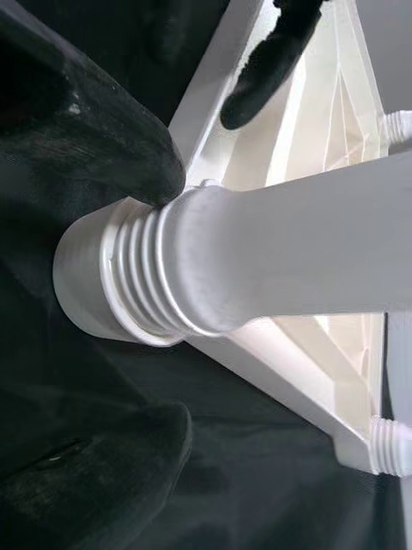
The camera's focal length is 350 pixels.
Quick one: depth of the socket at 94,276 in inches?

Close to 4 in.

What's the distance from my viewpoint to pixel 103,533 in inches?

Depth: 2 in.

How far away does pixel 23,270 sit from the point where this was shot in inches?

4 in.

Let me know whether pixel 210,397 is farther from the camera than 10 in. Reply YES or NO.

NO.

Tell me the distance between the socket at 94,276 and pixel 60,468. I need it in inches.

Somewhere around 2 in.

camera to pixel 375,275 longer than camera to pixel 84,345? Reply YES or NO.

NO.

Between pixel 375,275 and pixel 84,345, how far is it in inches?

roughly 4 in

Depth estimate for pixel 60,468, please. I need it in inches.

3 in, roughly.

